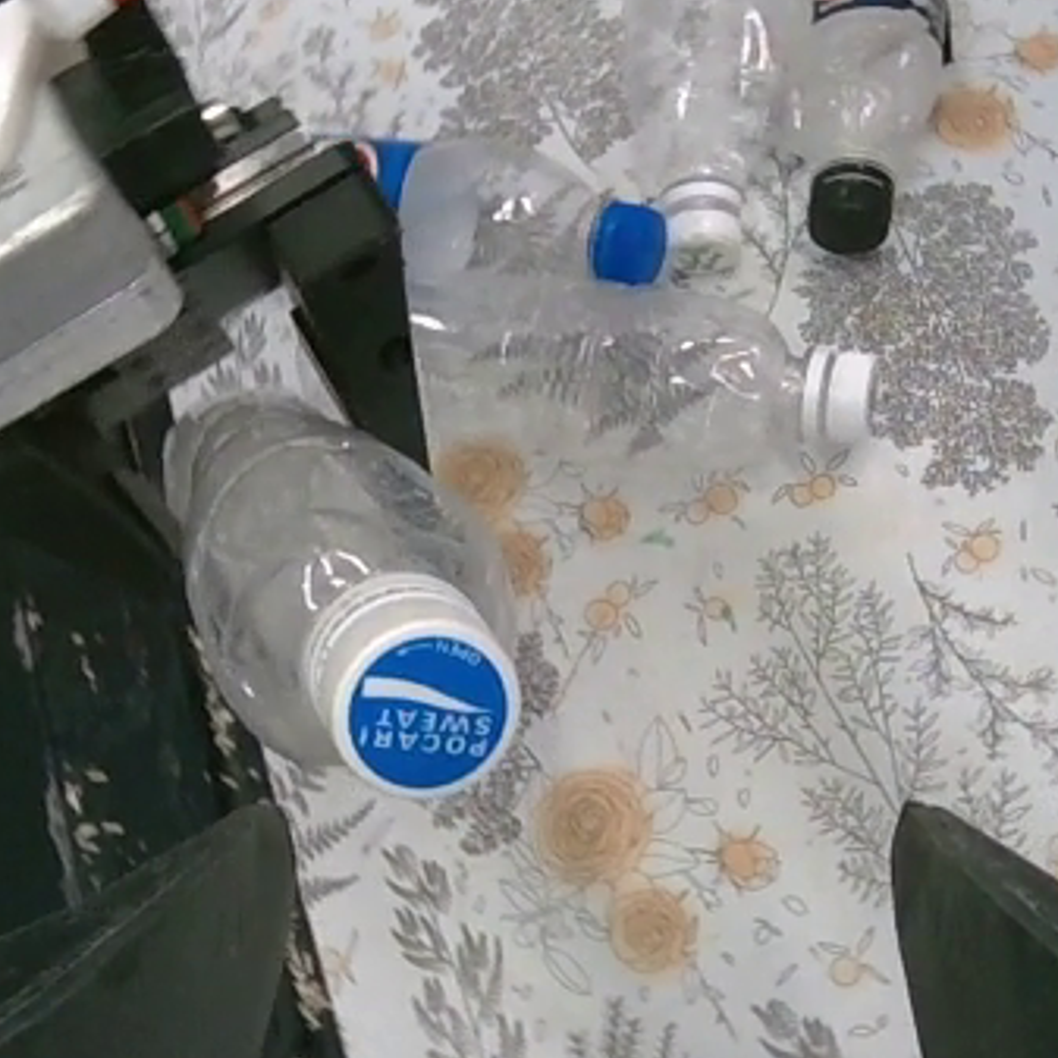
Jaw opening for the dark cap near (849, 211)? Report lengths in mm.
About 28 mm.

